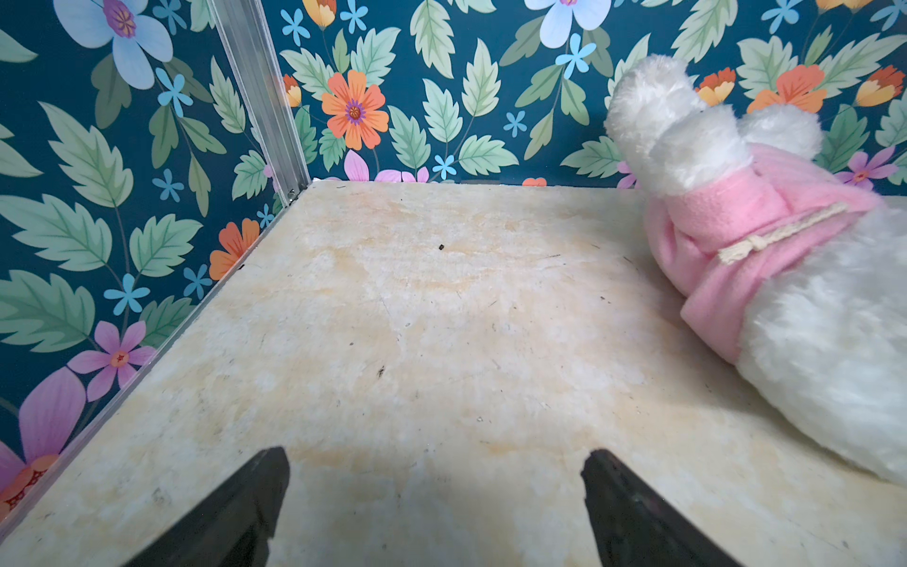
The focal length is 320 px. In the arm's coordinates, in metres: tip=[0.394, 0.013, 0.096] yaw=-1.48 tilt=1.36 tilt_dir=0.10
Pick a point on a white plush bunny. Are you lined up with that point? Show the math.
White plush bunny: pixel (765, 255)
Where the gripper would land if it went straight down: (443, 551)
Error right in the picture ~ 0.180 m
Error up in the picture ~ 0.102 m
Picture right, in the arm's axes = (cos(yaw), sin(yaw)) = (cos(-1.48), sin(-1.48)) = (0.091, -0.996)
Picture up, in the arm's axes = (-sin(yaw), cos(yaw)) = (0.996, 0.091)
Move = error right * picture right + error up * picture up = 0.180 * (0.091, -0.996) + 0.102 * (0.996, 0.091) = (0.118, -0.170) m
Target = tip + move = (0.394, 0.013) + (0.118, -0.170) = (0.512, -0.157) m
Length of the move = sqrt(0.118**2 + (-0.170)**2) = 0.207 m
Lined up (within 0.02 m)? 0.207 >= 0.02, so no
